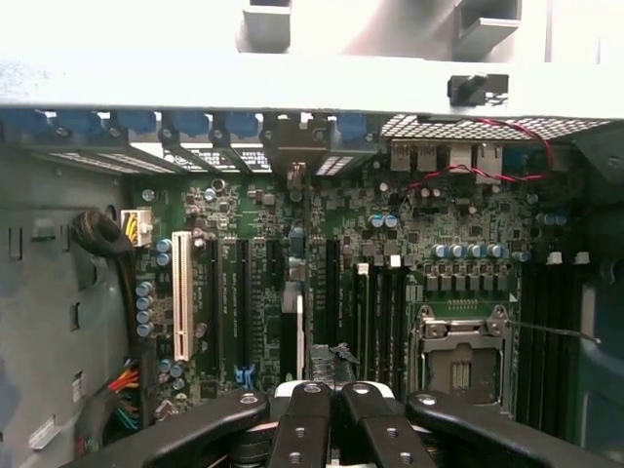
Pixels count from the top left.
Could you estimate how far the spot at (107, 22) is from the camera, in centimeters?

26.2 cm

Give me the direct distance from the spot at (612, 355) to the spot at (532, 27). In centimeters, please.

24.5 cm

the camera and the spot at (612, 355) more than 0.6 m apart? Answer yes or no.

no

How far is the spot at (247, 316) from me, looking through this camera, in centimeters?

26.7 cm

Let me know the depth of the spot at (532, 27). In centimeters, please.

28.8 cm

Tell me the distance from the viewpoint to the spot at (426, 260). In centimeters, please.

27.3 cm

